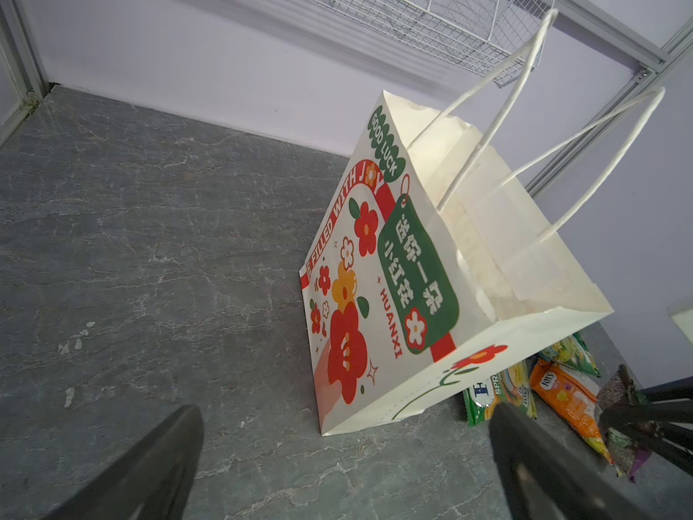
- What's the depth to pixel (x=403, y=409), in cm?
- 29.7 cm
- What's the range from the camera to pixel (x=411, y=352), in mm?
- 195 mm
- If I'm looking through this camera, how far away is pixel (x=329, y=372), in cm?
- 32.0 cm
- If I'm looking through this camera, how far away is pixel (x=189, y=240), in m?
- 0.409 m
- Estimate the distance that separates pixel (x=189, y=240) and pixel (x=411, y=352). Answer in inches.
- 13.9 in
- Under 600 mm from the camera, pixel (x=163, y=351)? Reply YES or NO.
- YES
